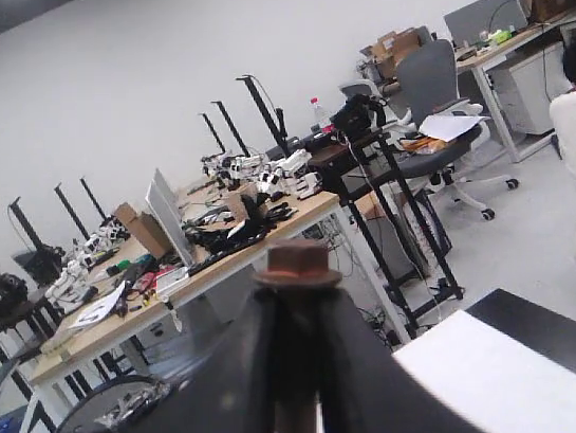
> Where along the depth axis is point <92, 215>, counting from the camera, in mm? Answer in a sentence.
The distance from the camera to point <92, 215> is 4939 mm.
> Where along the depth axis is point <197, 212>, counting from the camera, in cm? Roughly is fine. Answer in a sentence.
Looking through the camera, point <197, 212> is about 320 cm away.
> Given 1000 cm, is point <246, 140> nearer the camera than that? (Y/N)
Y
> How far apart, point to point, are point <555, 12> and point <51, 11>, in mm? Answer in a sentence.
Measured point to point, point <555, 12> and point <51, 11> are 4165 mm apart.
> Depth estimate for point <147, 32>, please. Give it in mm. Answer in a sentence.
Seen from the camera, point <147, 32> lies at a depth of 4771 mm.
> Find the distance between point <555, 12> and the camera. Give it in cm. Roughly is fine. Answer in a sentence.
The camera sees point <555, 12> at a depth of 330 cm.
